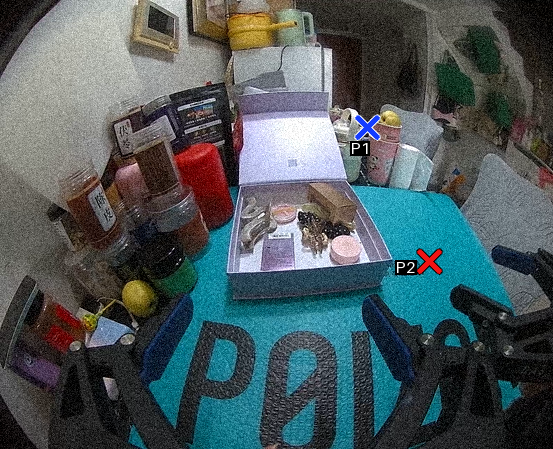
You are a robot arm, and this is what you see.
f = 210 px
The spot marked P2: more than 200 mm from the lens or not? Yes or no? Yes
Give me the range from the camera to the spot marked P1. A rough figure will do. 2927 mm
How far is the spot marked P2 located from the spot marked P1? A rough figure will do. 3403 mm
